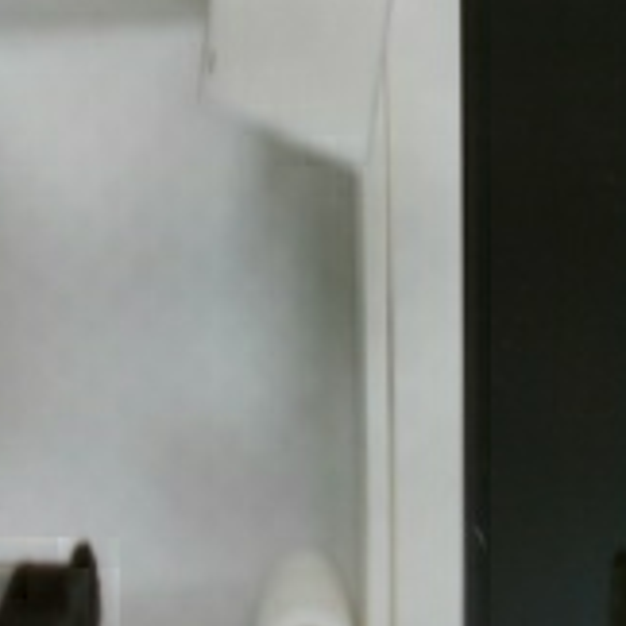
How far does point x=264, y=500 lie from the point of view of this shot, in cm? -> 20.8 cm
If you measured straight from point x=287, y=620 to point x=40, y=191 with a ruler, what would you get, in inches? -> 4.3 in
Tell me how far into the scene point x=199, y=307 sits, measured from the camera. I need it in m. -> 0.199 m
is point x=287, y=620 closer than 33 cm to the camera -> yep
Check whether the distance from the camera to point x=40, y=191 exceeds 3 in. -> yep
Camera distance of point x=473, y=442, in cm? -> 21.2 cm
